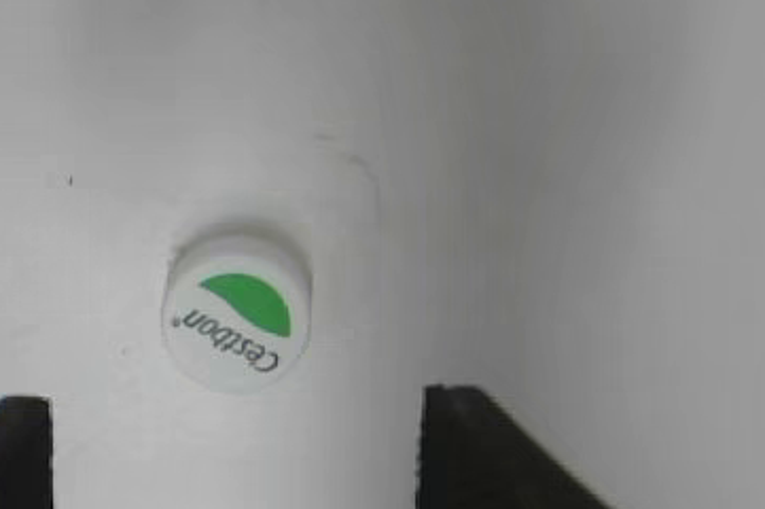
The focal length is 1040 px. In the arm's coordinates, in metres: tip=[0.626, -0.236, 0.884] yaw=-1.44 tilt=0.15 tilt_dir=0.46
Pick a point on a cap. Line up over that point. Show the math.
Cap: pixel (238, 317)
Spot straight below the gripper: (252, 264)
Offset right in the image: about -0.002 m
Offset up in the image: about -0.011 m
Image right, in the arm's axes = (cos(yaw), sin(yaw)) = (cos(-1.44), sin(-1.44)) = (0.130, -0.991)
Image up, in the arm's axes = (-sin(yaw), cos(yaw)) = (0.991, 0.130)
Move = offset right * image right + offset up * image up = -0.002 * (0.130, -0.991) + (-0.011) * (0.991, 0.130) = (-0.011, 0.001) m
Target = tip + move = (0.626, -0.236) + (-0.011, 0.001) = (0.615, -0.235) m
Length of the move = sqrt((-0.011)^2 + 0.001^2) = 0.011 m
Lined up before moving (within 0.02 m)? 0.011 < 0.02, so yes
